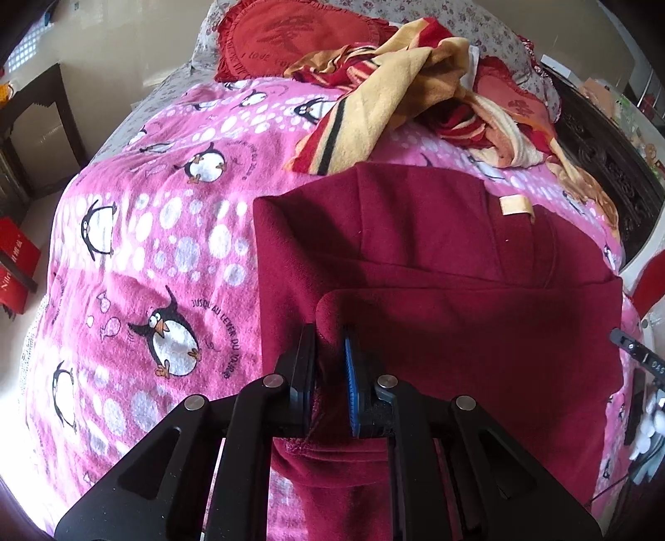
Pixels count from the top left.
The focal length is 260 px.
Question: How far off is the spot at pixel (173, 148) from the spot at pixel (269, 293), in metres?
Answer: 0.209 m.

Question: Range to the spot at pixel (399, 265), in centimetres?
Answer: 15.1 cm.

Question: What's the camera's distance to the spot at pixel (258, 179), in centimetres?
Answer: 16.9 cm.

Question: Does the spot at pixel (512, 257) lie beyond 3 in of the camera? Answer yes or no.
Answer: Yes.

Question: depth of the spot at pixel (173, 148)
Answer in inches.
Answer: 8.2 in.

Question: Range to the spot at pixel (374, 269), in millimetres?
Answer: 147 mm.

